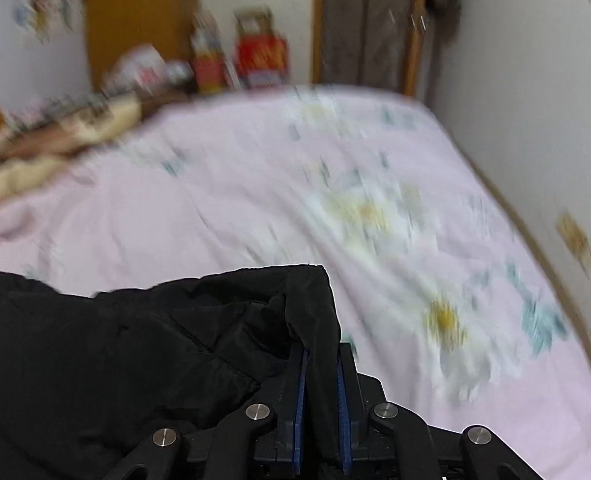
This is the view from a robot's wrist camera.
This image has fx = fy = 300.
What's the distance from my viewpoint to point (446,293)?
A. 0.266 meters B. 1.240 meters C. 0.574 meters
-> A
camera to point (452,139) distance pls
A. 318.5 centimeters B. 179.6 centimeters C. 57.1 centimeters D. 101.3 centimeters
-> B
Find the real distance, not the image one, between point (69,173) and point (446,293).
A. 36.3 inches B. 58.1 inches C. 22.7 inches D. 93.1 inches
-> A
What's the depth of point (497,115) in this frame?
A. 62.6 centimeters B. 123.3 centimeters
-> B
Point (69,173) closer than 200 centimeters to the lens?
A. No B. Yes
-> B
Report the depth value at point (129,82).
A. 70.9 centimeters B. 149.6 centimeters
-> B
